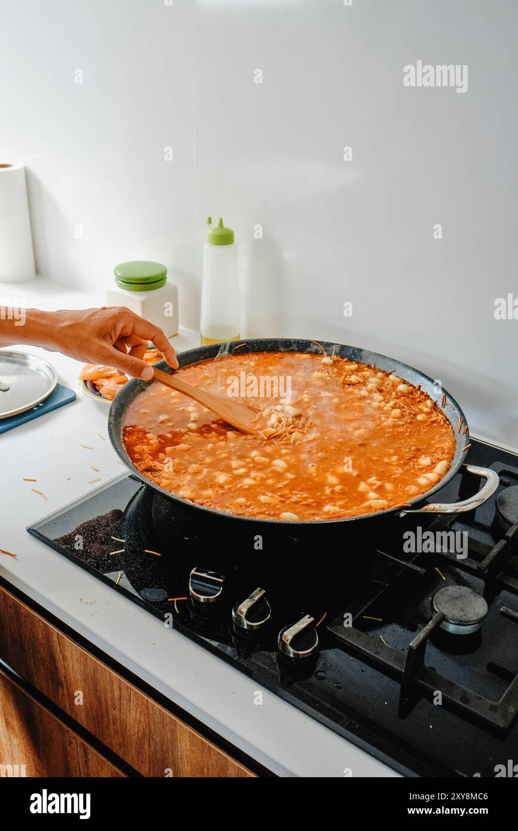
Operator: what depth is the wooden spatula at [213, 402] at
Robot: I'd say 1.52 m.
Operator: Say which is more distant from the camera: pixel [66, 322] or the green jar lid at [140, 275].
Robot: The green jar lid at [140, 275], it's more distant.
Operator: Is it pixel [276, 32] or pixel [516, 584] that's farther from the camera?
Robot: The farther one is pixel [276, 32].
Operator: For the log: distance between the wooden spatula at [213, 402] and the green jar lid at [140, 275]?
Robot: They're about 0.39 m apart.
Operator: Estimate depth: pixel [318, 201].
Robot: I'd estimate 1.67 m.
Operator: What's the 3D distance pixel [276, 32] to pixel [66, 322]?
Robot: 0.51 m or so.
